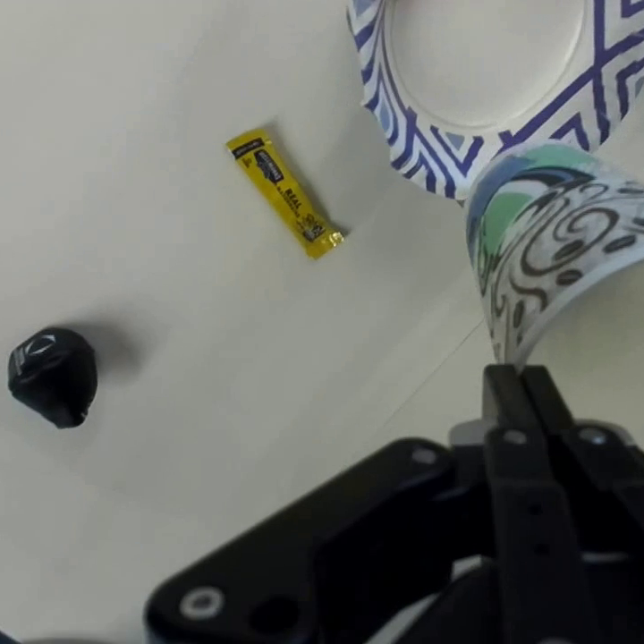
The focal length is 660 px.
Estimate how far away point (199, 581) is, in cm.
8.9
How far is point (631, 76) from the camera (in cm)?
32.2
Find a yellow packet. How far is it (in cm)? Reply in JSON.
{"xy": [257, 157], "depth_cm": 43.4}
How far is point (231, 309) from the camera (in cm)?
50.9
